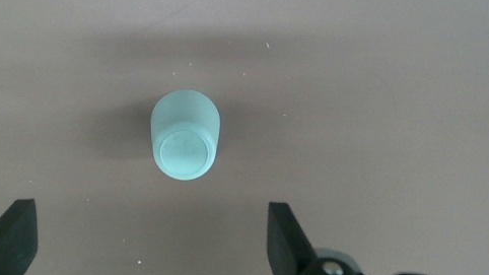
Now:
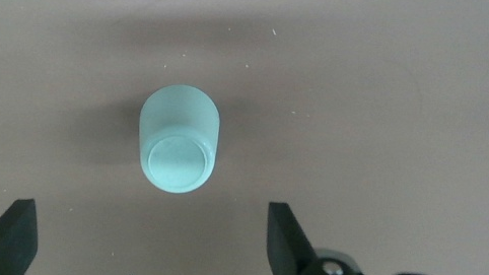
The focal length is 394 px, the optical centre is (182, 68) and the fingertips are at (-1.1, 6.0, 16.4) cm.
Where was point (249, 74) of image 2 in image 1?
[246, 81]
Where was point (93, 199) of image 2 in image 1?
[107, 191]
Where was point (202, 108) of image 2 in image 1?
[206, 108]
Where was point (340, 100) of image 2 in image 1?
[327, 106]
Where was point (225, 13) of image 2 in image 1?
[226, 29]
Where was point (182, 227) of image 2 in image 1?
[185, 218]
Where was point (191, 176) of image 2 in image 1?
[196, 165]
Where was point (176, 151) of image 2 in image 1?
[183, 144]
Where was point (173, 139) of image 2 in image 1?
[181, 133]
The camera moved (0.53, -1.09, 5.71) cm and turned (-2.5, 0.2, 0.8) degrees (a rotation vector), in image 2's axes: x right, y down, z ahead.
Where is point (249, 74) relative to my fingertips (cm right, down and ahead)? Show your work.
In image 1: (246, 81)
Lens distortion: small, but the shift is too small to rely on once the turn is undone
Depth by eye ≈ 36.7 cm
Right of the camera = (x - centre x) × depth / focal length = (249 - 182) × 36.7 / 394 = 6.2 cm
Down from the camera = (y - centre y) × depth / focal length = (74 - 68) × 36.7 / 394 = 0.6 cm
Offset = (right, down, depth) - fingertips = (6.2, 0.6, 36.7) - (-1.1, 6.0, 16.4) = (7.3, -5.4, 20.3) cm
Between the fingers? no
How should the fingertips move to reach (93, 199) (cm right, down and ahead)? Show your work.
In image 1: (107, 191)
Lens distortion: small
Without the rotation = (107, 191) rotated by (2.5, -0.2, -0.8) degrees = (108, 173)
Disparity in y = 173 - 199 = -26 px
Pixels from centre = 173 - 68 = 105 px
Depth = (focal length × move down - pixels from centre × move ahead) / disparity = (394 × (-1.09) - 105 × 5.71) / (-26) = (-429.46 - 599.55) / (-26) = -1029.01 / (-26) = 39.6 cm
Right of the camera = (x - centre x) × depth / focal length = (93 - 182) × 39.6 / 394 = -8.9 cm
Down from the camera = (y - centre y) × depth / focal length = (199 - 68) × 39.6 / 394 = 13.2 cm
Offset = (right, down, depth) - fingertips = (-8.9, 13.2, 39.6) - (-1.1, 6.0, 16.4) = (-7.8, 7.2, 23.2) cm
Between the fingers? no
